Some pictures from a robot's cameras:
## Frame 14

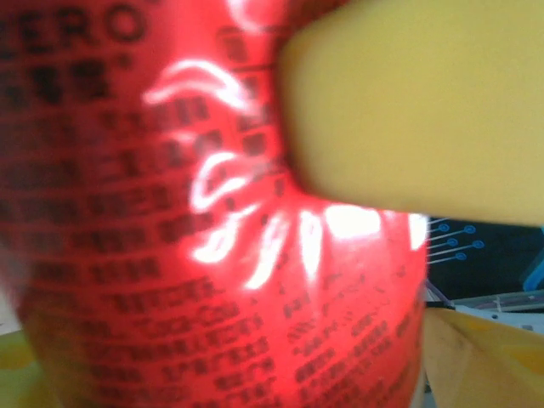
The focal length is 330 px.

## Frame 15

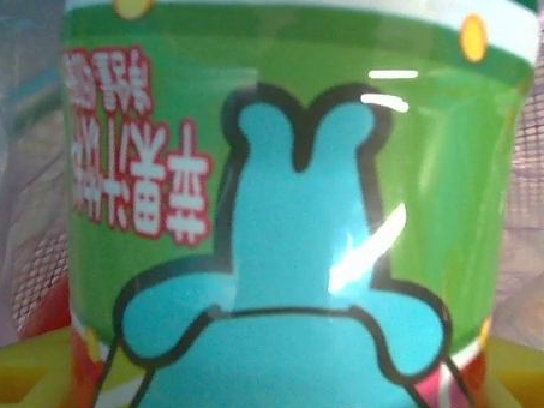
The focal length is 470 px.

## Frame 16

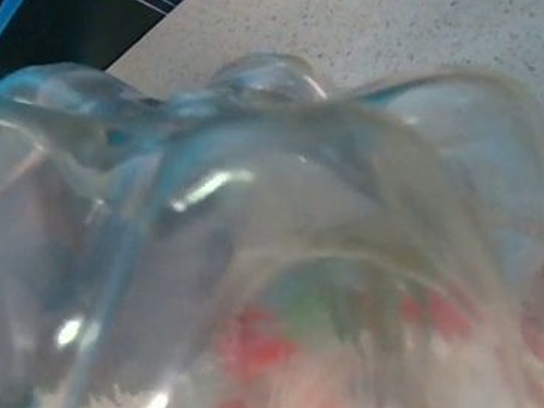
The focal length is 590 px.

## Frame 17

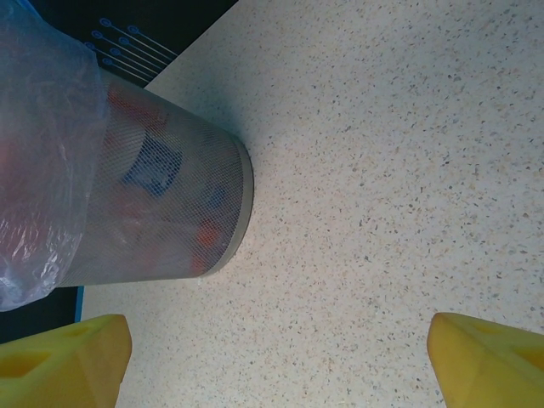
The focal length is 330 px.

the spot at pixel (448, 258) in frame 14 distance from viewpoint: 63.9 centimetres
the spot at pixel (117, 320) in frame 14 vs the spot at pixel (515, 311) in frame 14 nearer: the spot at pixel (117, 320) in frame 14
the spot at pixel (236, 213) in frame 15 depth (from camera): 5.3 centimetres
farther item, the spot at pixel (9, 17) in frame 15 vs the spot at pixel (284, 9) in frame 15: the spot at pixel (9, 17) in frame 15
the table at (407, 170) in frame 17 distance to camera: 28.1 centimetres
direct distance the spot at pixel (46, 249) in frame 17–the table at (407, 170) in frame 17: 28.7 centimetres
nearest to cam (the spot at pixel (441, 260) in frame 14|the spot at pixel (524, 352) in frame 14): the spot at pixel (524, 352) in frame 14
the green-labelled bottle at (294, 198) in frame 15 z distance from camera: 5.3 centimetres
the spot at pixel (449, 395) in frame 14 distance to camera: 7.8 centimetres
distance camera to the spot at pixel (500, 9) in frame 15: 5.7 centimetres
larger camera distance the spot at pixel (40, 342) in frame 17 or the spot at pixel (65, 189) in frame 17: the spot at pixel (65, 189) in frame 17
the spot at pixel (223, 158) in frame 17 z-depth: 38.4 centimetres
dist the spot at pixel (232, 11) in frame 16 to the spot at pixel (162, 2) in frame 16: 13.3 centimetres
